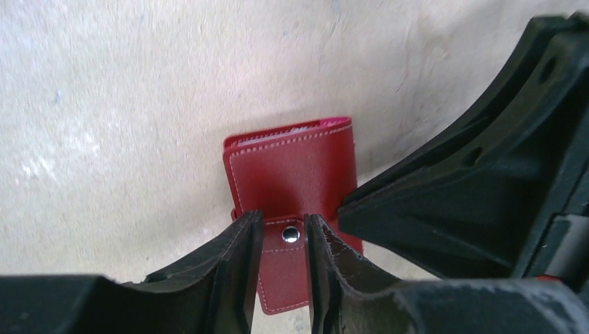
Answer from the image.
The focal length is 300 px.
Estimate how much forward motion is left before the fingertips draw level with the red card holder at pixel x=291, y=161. 27 millimeters more.
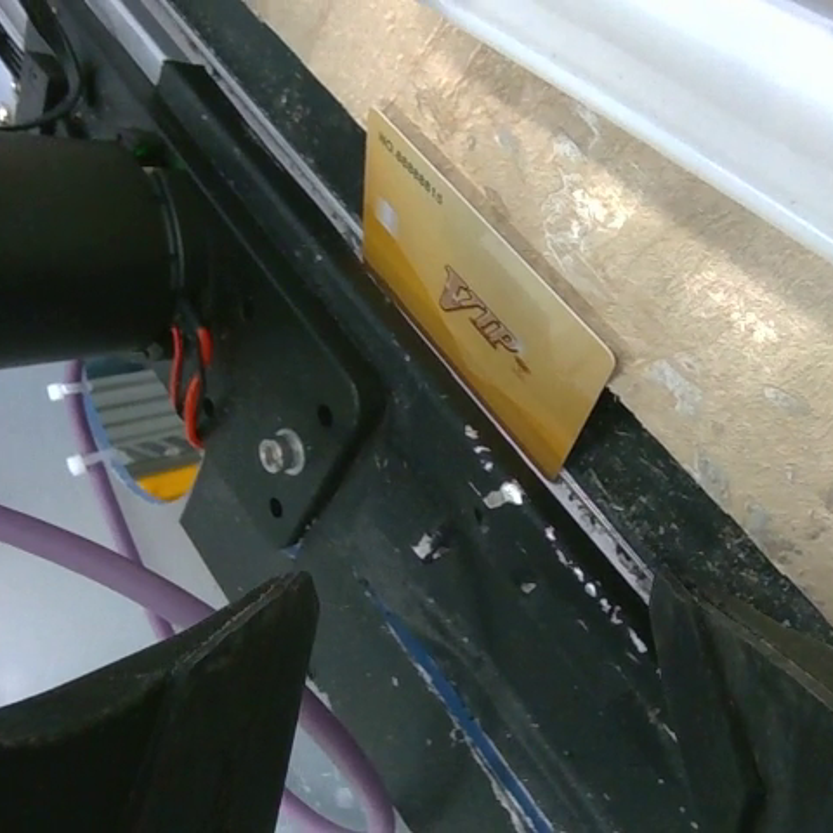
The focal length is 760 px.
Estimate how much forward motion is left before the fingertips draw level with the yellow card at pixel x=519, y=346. 55 millimeters more.
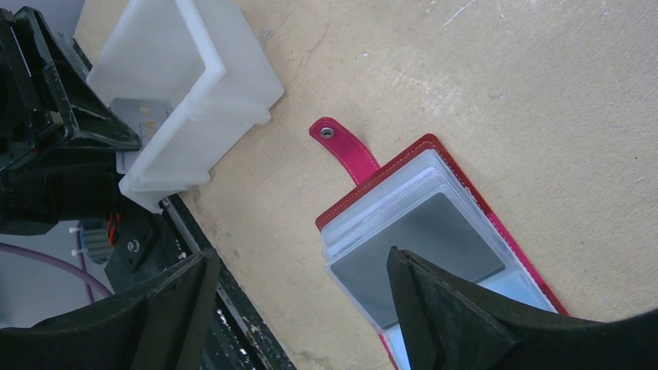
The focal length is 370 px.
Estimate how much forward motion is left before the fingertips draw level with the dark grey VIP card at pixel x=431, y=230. 43 millimeters more.
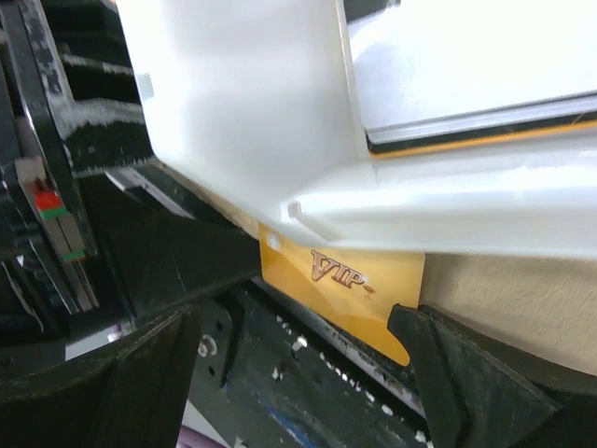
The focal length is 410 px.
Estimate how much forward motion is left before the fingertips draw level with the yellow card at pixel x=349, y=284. 25 millimeters more.
